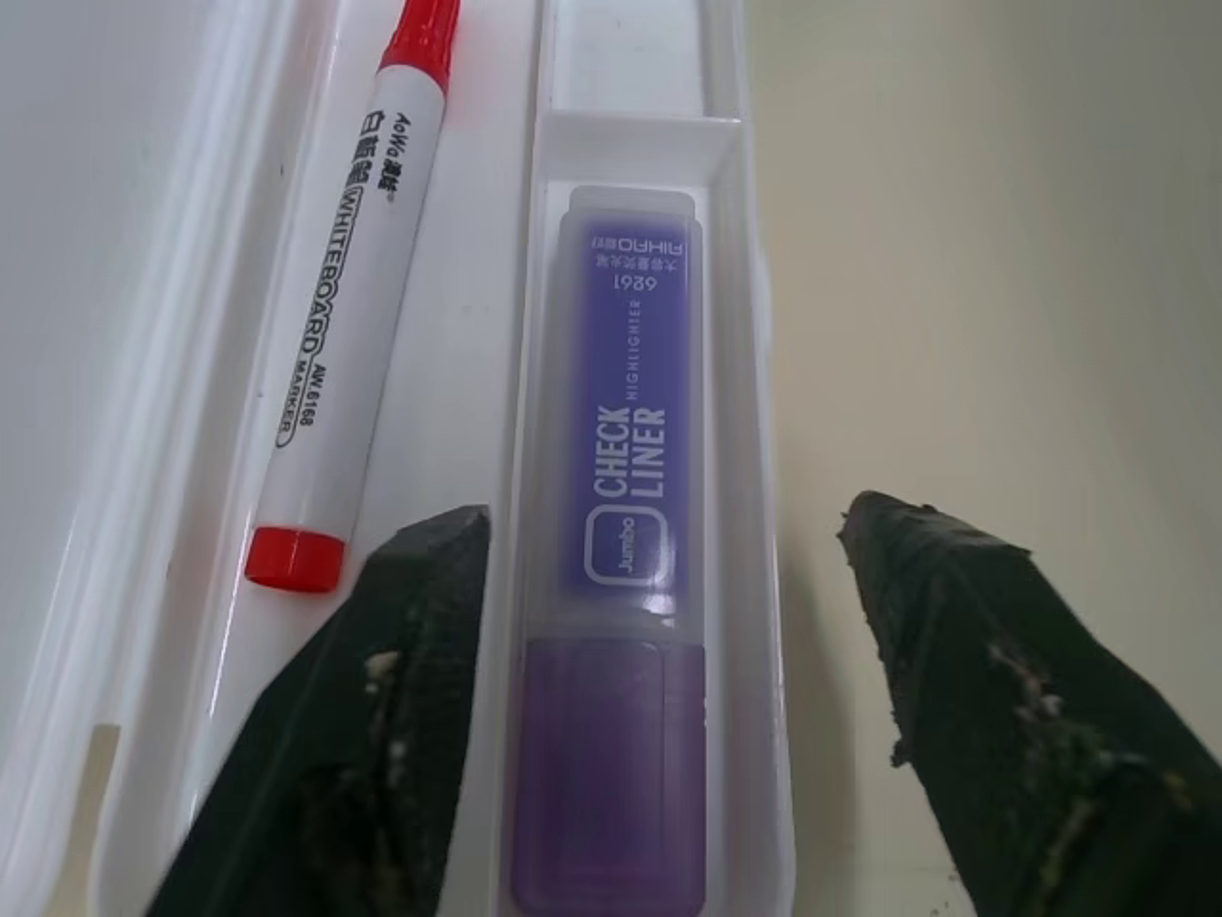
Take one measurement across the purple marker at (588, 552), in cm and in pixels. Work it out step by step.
Real size ≈ 2.6 cm
Opposite edges: (527, 552), (701, 552)
Size in the image = 701 - 527 = 174 px
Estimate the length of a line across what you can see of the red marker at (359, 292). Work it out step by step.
Real size ≈ 1.3 cm
Opposite edges: (318, 282), (399, 302)
Size in the image = √((399 - 318)² + (302 - 282)²) = 83 px
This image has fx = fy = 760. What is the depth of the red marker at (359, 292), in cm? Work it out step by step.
Depth = focal length · real size / size in the image = 760 · 1.3 / 83 = 11.9 cm
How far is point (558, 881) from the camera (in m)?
0.097
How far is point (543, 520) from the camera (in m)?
0.113
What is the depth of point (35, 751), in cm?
9.5
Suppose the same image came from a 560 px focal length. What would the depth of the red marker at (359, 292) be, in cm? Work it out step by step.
Depth = focal length · real size / size in the image = 560 · 1.3 / 83 = 8.8 cm
